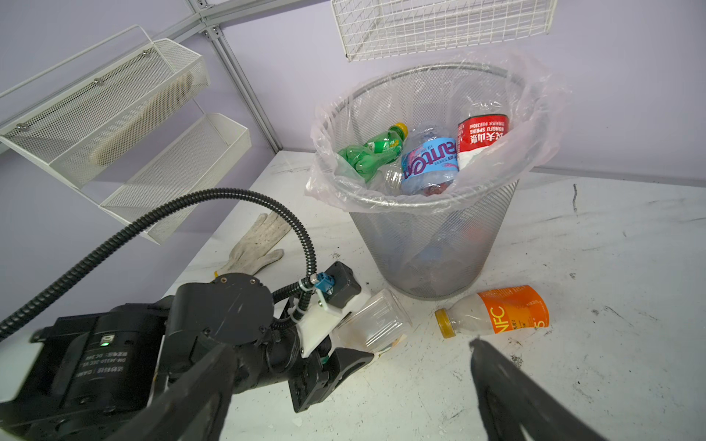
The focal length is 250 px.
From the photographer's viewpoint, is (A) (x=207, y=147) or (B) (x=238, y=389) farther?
(A) (x=207, y=147)

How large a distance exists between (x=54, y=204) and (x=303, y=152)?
610 mm

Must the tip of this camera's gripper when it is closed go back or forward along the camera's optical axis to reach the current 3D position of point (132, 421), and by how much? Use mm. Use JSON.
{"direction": "back", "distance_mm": 33}

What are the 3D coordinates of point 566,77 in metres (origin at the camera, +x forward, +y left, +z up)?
(0.433, -0.381, 0.222)

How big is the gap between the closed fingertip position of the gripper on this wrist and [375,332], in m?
0.273

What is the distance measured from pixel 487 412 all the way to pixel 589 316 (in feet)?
1.409

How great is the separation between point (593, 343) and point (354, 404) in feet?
1.161

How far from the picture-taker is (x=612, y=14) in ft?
1.173

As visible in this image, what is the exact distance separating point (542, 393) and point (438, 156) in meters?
0.311

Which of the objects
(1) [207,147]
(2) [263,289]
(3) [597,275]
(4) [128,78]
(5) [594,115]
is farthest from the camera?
(1) [207,147]

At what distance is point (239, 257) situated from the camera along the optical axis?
628mm

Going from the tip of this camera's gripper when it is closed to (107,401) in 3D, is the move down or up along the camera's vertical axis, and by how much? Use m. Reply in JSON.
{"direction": "down", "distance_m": 0.068}

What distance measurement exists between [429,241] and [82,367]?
307 mm

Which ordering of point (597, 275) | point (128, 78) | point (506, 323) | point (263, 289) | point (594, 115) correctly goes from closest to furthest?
1. point (263, 289)
2. point (506, 323)
3. point (597, 275)
4. point (594, 115)
5. point (128, 78)

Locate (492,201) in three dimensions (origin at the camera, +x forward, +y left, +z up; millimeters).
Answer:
(247, -143, 11)

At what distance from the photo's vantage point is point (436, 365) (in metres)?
0.383

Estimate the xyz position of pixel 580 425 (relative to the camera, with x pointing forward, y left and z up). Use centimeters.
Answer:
(5.7, -5.3, -4.5)

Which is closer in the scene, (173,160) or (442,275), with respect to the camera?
(442,275)

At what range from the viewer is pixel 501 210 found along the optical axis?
0.921 ft

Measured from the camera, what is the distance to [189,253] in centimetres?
71.2

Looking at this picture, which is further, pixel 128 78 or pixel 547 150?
pixel 128 78

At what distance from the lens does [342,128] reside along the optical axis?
0.378 meters

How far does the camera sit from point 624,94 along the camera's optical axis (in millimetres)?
415

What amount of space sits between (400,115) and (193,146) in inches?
21.91

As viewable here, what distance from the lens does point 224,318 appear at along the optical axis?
0.177 meters

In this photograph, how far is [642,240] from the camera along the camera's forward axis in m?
0.408

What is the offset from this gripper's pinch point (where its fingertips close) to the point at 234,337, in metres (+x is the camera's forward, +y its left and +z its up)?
(0.079, 0.079, -0.031)
